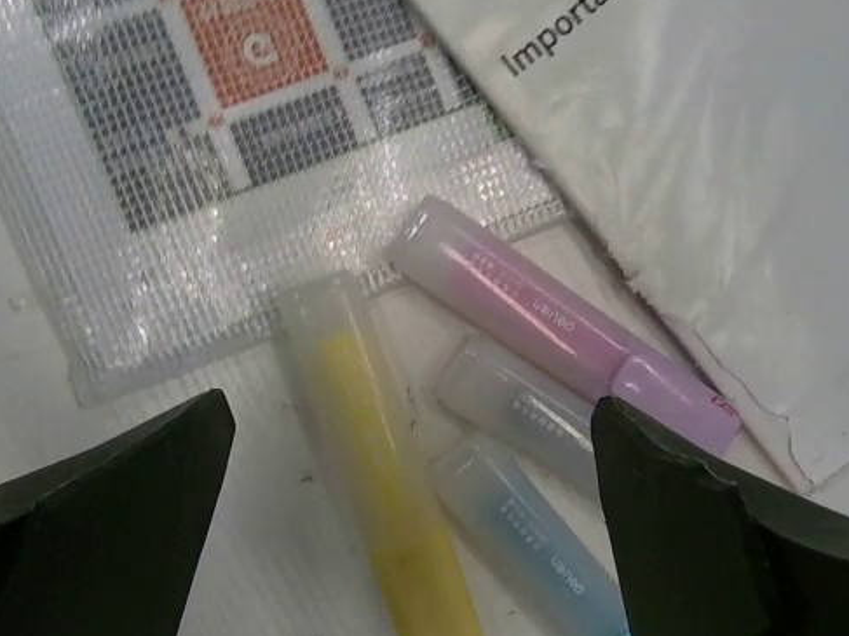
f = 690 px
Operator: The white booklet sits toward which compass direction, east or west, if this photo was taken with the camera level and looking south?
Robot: West.
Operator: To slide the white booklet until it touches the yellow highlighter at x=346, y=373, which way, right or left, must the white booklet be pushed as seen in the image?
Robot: Left.
